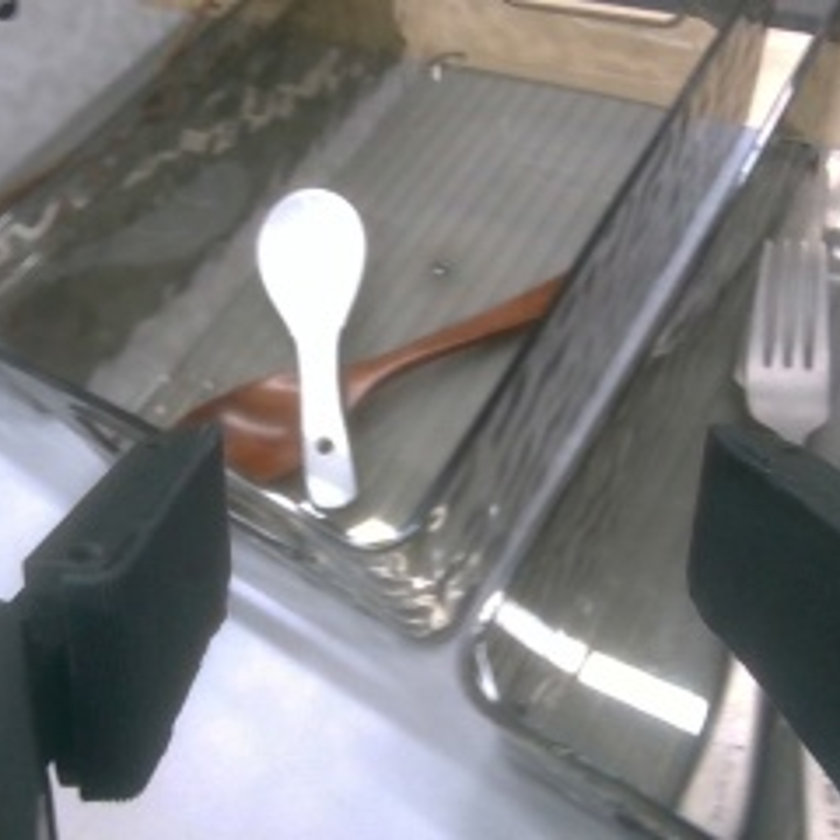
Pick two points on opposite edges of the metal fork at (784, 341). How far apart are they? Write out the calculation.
True size: about 2.3 cm
Endpoints: (750, 341), (827, 341)
Apparent size = 827 - 750 = 77 px
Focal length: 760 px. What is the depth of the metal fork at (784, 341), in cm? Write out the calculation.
Distance = focal length * true size / apparent size = 760 * 2.3 / 77 = 22.7 cm
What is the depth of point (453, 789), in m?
0.201
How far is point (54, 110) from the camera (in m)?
0.404
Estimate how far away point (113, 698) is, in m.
0.068
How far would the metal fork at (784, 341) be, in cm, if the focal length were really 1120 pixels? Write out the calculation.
Distance = focal length * true size / apparent size = 1120 * 2.3 / 77 = 33.5 cm
